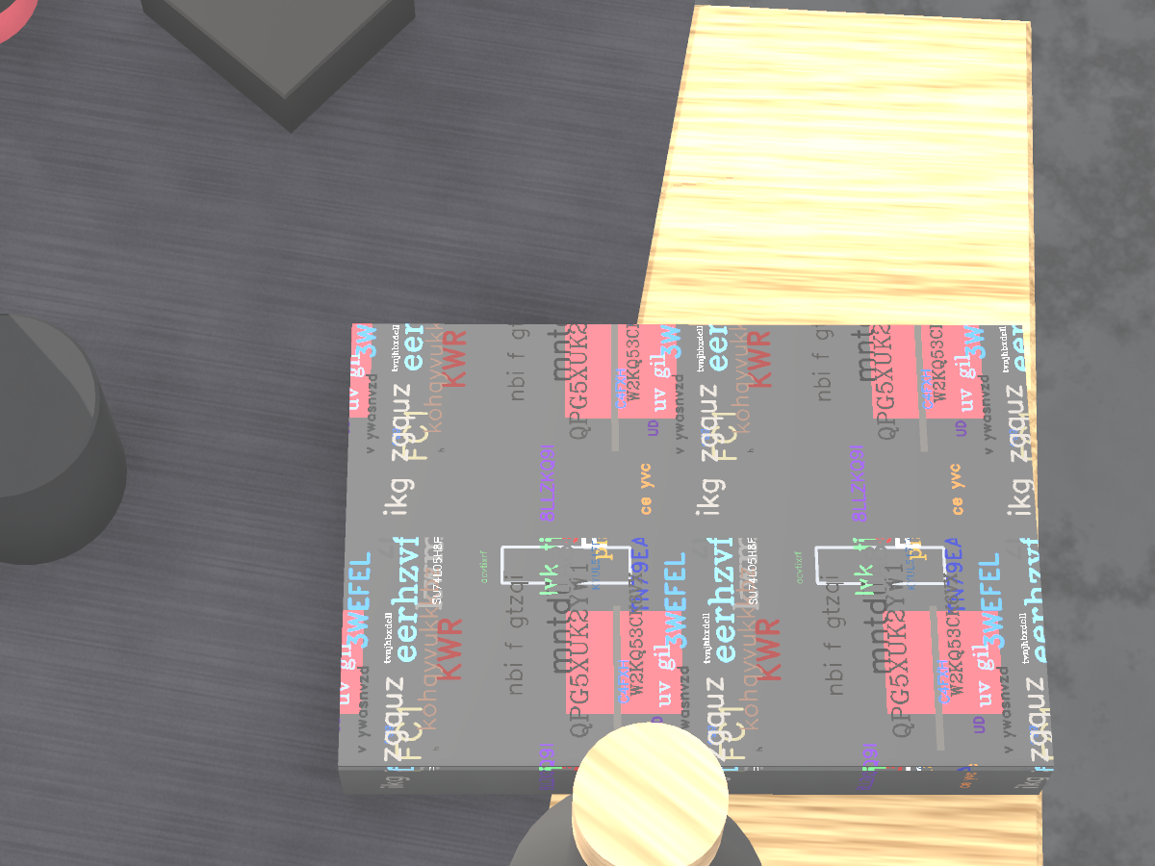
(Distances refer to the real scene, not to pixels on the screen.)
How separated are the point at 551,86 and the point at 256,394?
136 millimetres

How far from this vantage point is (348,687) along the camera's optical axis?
2.473 ft

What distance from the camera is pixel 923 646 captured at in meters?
0.760

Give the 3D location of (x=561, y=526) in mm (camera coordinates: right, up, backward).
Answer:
(-4, -26, -773)

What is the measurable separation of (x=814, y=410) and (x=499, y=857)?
15.4 centimetres

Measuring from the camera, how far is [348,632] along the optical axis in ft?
2.493

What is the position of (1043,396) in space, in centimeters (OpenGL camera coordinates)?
(27.2, 2.1, -161.4)

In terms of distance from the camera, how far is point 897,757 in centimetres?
74.8

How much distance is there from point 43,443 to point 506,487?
12.8cm

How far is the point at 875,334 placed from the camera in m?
0.797

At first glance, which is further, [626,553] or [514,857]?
[626,553]

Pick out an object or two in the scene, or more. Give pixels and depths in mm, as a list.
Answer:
- book (692, 556): 770 mm

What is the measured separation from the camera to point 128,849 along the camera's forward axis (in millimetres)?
762

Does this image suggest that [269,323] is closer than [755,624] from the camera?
No

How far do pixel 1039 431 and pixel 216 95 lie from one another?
0.848 metres

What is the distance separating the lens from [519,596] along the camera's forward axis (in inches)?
30.10

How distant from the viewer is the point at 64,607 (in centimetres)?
78.9

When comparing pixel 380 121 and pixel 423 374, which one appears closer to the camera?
pixel 423 374
